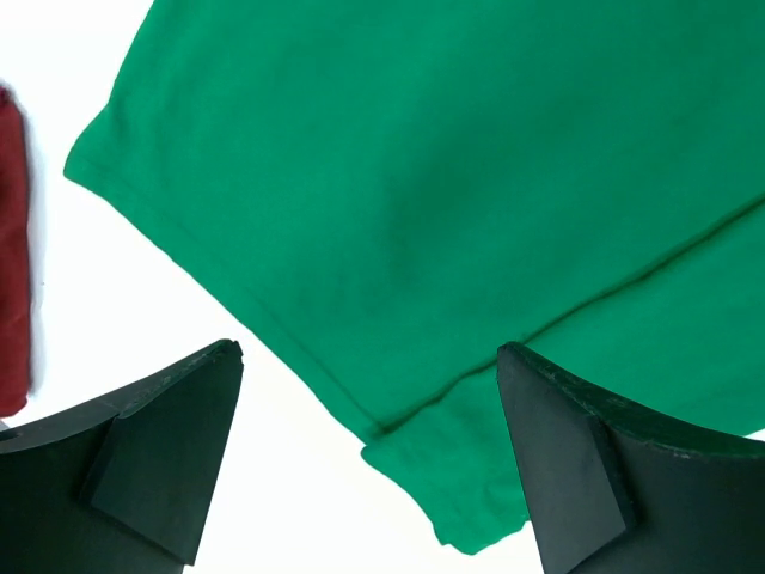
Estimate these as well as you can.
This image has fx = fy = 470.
Is the dark red tee at (14, 176) to the left or right of the green cloth at (410, 185) in the image? left
Along the gripper's pointing axis, does a displacement of 230 mm leave the fingertips short of the plane level with the dark red tee at (14, 176)? Yes or no? no
